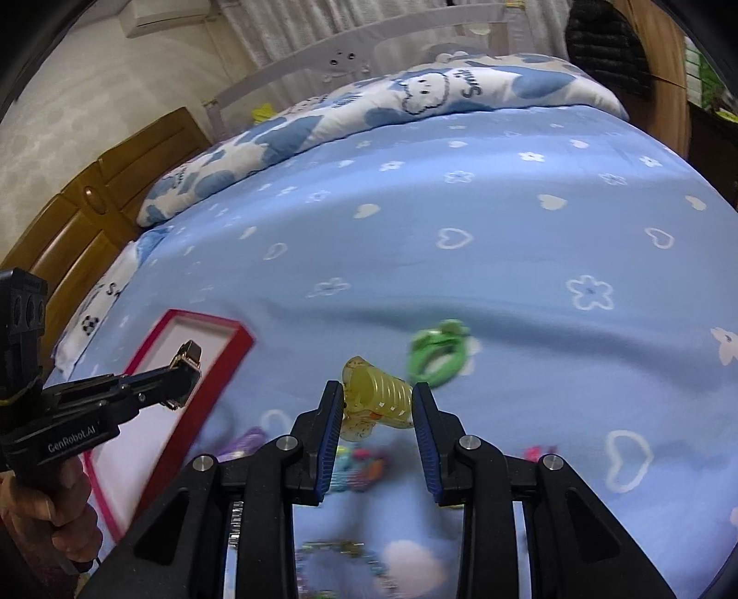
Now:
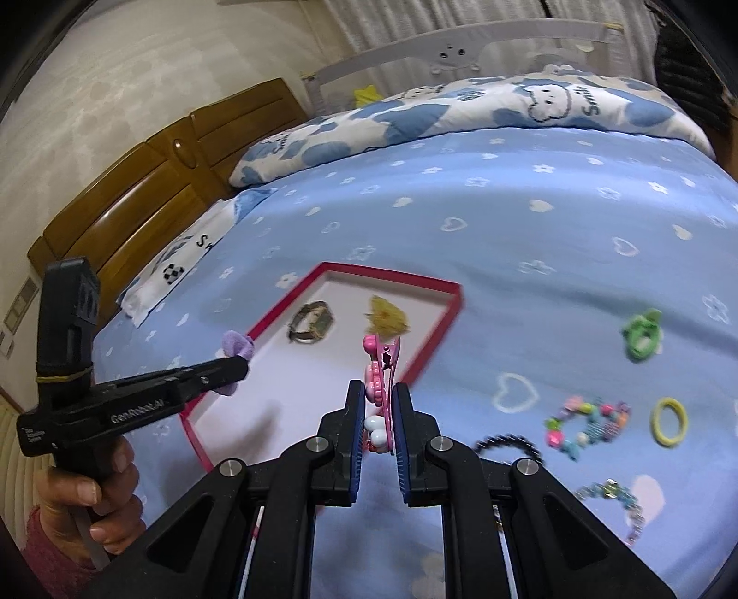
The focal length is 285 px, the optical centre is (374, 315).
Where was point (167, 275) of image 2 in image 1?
[85, 327]
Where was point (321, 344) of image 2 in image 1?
hidden
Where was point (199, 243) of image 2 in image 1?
[109, 291]
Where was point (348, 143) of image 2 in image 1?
[231, 171]
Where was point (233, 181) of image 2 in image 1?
[140, 222]
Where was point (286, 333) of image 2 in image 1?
hidden
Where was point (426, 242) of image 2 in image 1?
[249, 275]
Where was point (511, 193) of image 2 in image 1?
[343, 203]
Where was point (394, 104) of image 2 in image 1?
[277, 122]
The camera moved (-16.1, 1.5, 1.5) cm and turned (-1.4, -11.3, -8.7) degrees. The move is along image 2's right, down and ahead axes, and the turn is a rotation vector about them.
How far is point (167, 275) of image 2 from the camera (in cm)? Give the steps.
Same point in image 1: (85, 327)
Lens distortion: too large to triangulate
Depth ~ 72.2 cm
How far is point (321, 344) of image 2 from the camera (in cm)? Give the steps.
Same point in image 1: hidden, so can't triangulate
Depth ~ 31.4 cm
